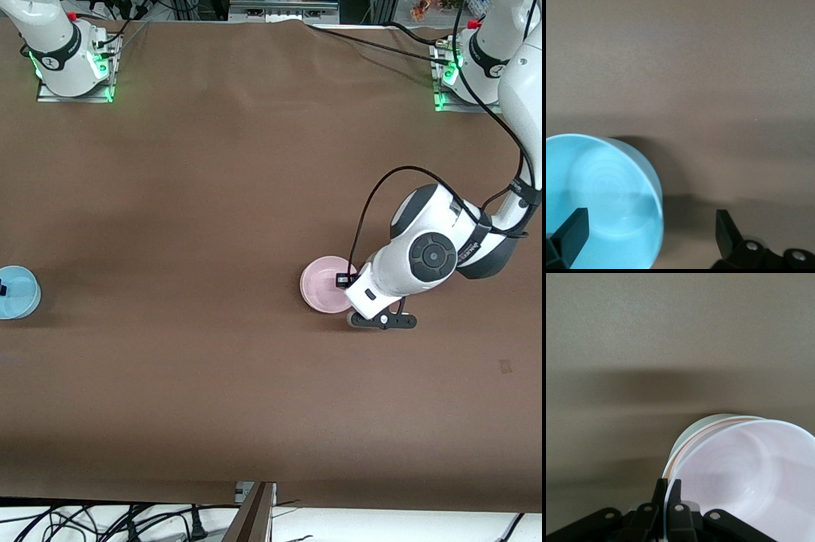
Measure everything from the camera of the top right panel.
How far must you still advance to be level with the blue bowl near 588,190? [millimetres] 32 millimetres.
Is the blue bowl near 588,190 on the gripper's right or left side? Left.
